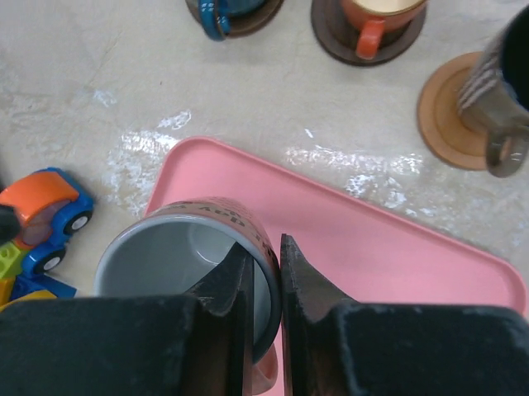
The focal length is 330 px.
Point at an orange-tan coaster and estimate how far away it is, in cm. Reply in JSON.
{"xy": [459, 146], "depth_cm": 24.8}
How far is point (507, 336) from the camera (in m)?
0.032
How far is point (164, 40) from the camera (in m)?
0.288
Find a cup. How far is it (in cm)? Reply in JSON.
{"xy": [375, 18], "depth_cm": 20.5}
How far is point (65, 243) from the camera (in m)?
0.308
